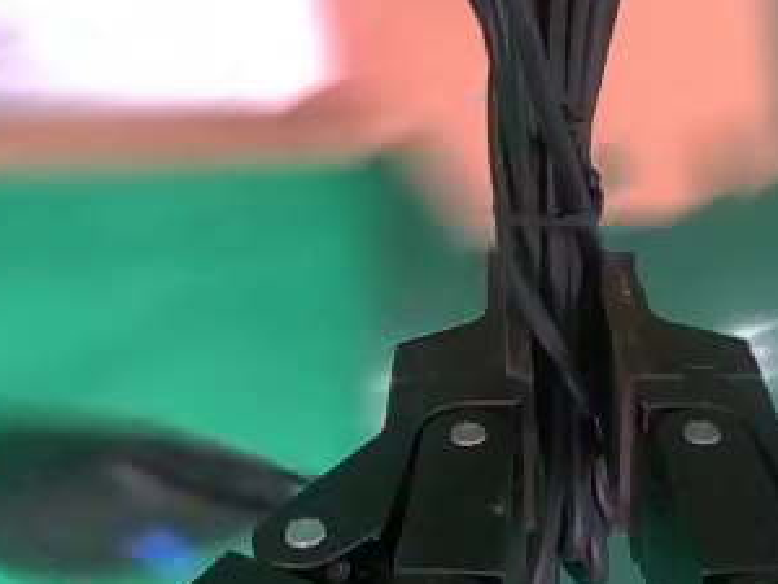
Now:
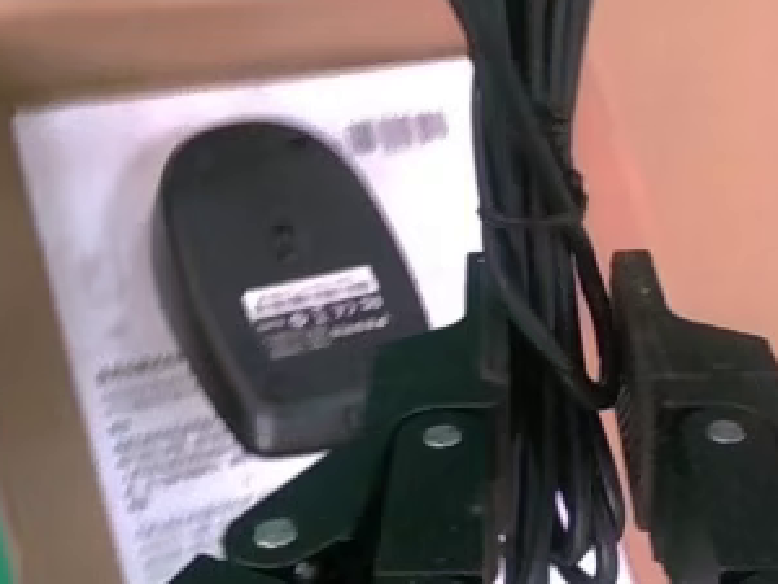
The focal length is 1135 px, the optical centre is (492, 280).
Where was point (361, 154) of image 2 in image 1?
out of view
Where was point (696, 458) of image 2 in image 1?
on the gripper
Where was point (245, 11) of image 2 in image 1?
out of view
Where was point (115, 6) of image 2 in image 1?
out of view
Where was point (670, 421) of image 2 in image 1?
on the gripper
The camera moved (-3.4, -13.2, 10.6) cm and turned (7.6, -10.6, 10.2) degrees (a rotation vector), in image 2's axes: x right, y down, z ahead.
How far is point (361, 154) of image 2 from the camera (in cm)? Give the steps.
In image 1: out of view, so can't triangulate
Depth by eye ≈ 35.5 cm
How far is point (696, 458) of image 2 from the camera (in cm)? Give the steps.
In image 1: it moves with the camera, so can't triangulate
Depth by eye ≈ 11.0 cm
